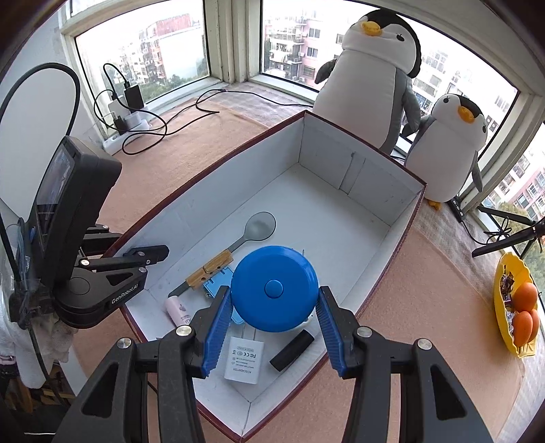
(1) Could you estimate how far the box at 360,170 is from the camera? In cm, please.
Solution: 26.4 cm.
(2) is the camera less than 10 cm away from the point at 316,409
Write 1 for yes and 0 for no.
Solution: 0
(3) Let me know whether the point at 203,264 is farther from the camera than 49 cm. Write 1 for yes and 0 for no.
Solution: 0
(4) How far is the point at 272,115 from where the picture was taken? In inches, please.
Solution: 16.8 in.
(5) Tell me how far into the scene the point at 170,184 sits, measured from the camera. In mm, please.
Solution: 316 mm.
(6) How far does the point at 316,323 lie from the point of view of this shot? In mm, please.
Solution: 224 mm.
